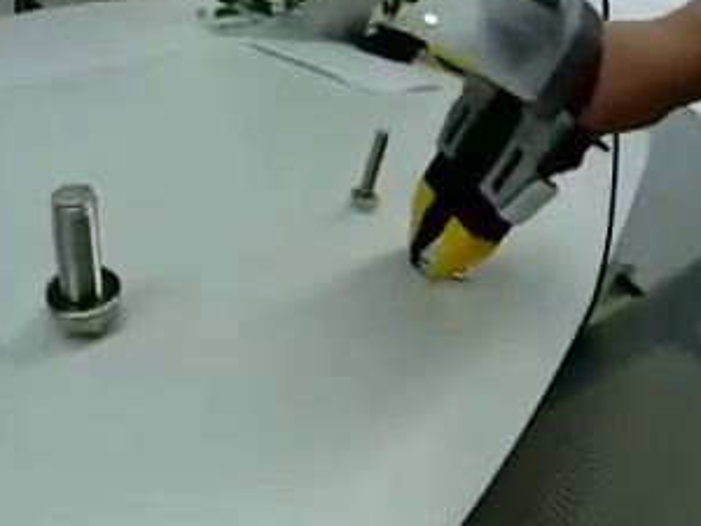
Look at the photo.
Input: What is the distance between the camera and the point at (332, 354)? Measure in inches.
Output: 9.3
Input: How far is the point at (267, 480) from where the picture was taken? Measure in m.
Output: 0.172
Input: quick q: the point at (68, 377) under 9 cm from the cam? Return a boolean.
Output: false
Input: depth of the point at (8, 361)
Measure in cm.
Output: 17.7
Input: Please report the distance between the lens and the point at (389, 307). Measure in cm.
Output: 27.7
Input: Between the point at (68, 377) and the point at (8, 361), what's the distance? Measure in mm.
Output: 32
